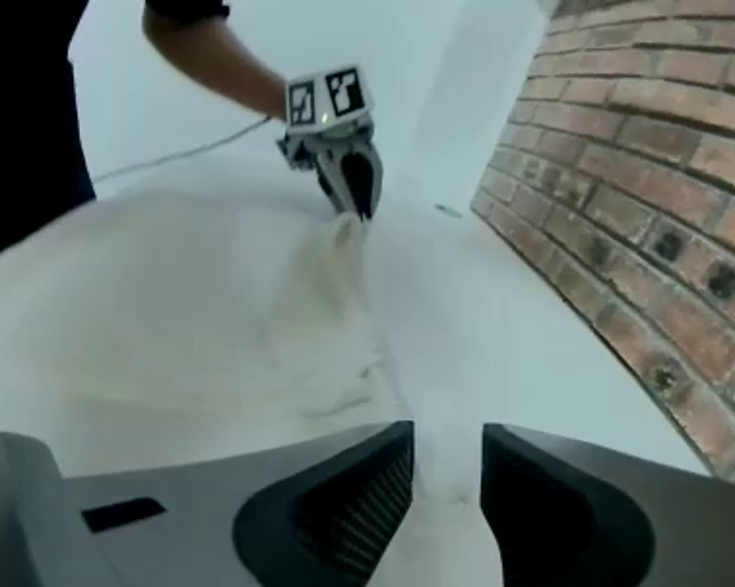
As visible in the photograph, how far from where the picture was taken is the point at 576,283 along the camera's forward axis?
0.346 metres

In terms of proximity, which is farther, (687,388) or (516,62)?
(516,62)

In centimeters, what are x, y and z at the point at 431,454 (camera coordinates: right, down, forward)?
(3.2, 9.0, 14.9)

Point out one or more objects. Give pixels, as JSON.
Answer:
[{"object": "bag", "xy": [161, 312]}]

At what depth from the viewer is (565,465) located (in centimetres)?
6.3

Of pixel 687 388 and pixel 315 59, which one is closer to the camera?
pixel 687 388

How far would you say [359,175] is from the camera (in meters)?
0.392

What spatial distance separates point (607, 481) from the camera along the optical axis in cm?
5.1

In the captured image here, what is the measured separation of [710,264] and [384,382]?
337 mm

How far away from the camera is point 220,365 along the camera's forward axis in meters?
0.167

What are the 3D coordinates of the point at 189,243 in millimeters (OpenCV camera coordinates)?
(-162, -43, 258)

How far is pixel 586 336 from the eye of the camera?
0.983ft

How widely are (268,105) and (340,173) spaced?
13.4cm

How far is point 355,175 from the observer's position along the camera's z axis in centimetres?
39.3

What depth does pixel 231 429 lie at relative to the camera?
0.139 meters

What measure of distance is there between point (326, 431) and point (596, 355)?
1.002 ft

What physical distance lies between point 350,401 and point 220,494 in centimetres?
10.7

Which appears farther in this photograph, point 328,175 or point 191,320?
point 328,175
